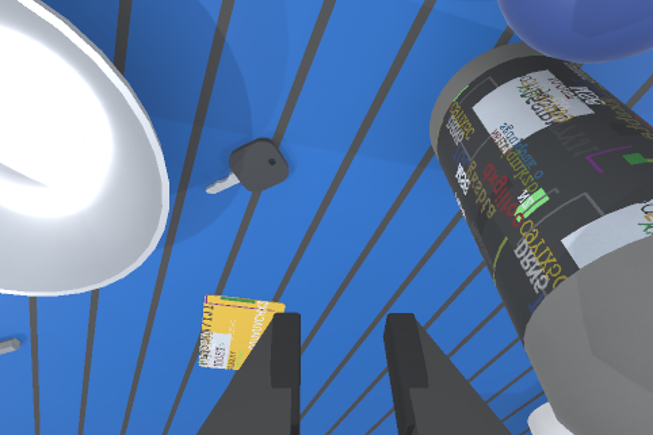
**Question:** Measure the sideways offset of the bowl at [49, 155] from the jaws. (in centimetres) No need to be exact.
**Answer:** left by 13 cm

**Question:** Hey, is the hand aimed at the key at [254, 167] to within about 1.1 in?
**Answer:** no

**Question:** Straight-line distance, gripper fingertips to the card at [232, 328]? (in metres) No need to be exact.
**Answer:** approximately 0.21 m

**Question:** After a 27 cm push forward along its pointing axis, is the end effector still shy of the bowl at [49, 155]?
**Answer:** no

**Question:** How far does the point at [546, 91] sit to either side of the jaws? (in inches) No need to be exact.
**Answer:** right by 3 in

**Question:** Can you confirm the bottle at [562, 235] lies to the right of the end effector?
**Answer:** yes

